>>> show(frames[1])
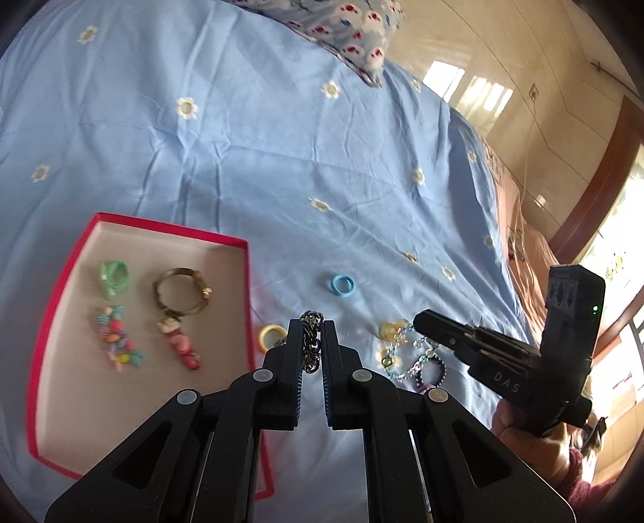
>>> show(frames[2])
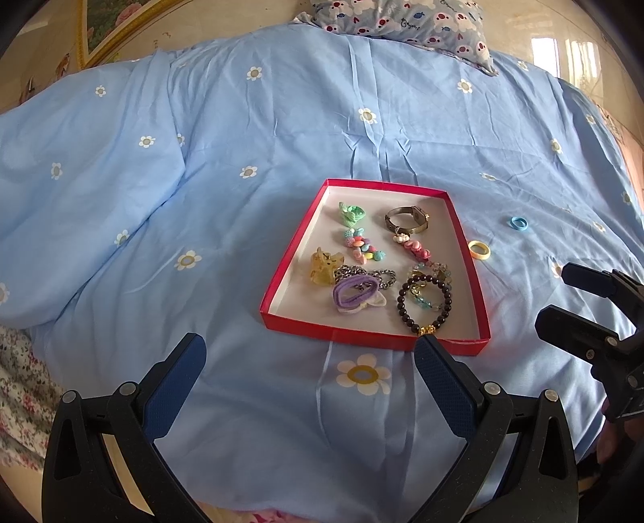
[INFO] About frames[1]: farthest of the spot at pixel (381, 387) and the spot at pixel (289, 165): the spot at pixel (289, 165)
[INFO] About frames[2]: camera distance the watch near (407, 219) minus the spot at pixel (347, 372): 6 inches
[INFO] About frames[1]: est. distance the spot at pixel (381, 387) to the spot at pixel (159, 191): 17 inches
